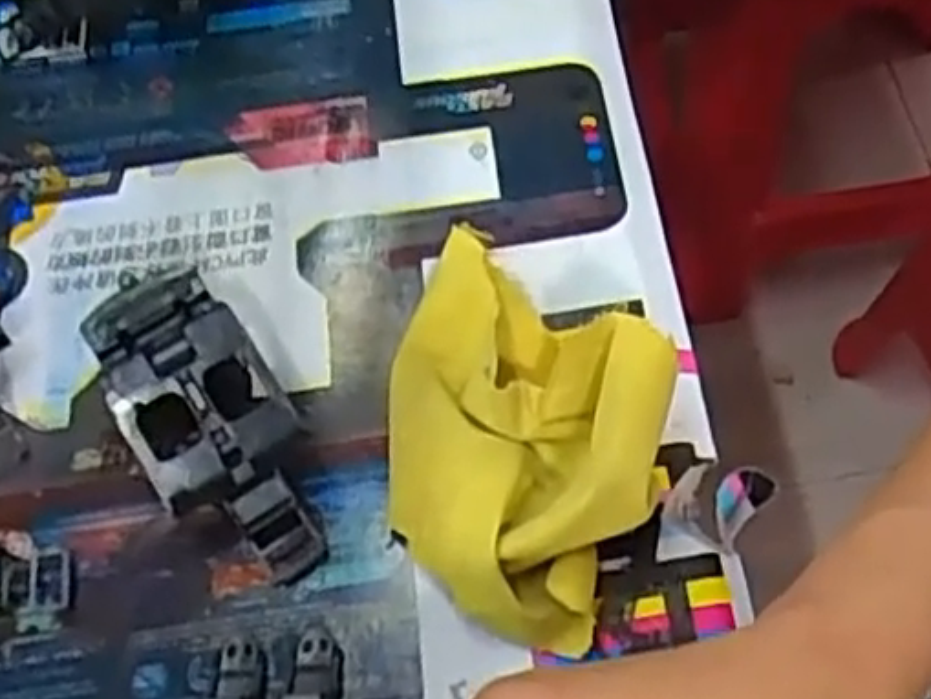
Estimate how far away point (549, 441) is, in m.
0.334
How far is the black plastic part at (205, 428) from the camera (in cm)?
37.9
